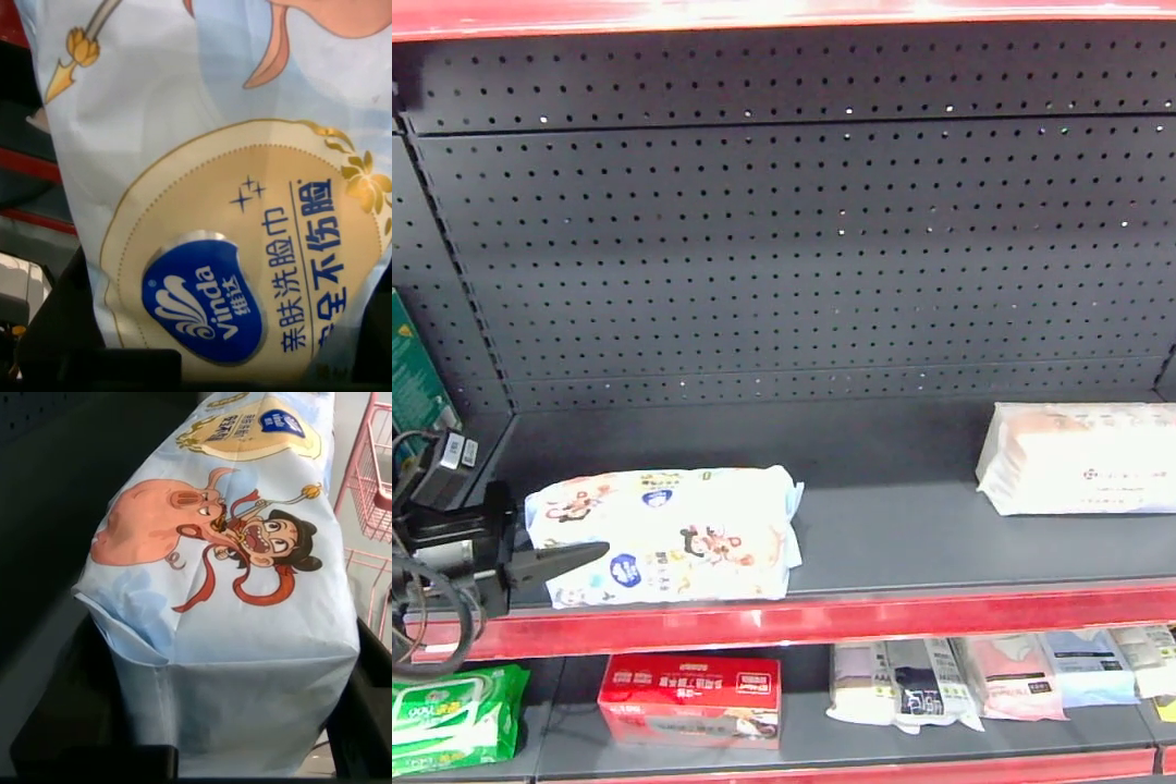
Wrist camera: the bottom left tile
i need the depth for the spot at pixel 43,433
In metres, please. about 0.383 metres
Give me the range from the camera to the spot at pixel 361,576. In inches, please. about 63.8 inches
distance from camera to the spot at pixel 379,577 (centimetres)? about 161.8 centimetres
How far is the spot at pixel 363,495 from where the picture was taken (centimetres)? about 94.1 centimetres
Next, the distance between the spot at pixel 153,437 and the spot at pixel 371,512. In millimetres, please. about 634 millimetres
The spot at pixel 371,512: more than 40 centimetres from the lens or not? yes
